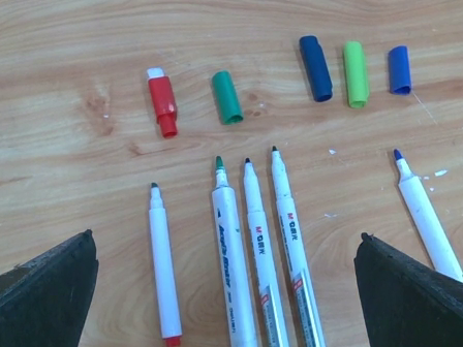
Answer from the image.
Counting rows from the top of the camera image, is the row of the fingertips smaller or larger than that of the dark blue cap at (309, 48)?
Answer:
The row number is larger for the fingertips.
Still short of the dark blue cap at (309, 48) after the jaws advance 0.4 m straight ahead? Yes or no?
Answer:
No.
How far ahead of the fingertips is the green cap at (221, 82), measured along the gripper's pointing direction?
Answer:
Roughly 0.136 m.
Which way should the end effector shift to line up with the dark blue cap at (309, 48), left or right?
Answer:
Easy: right.
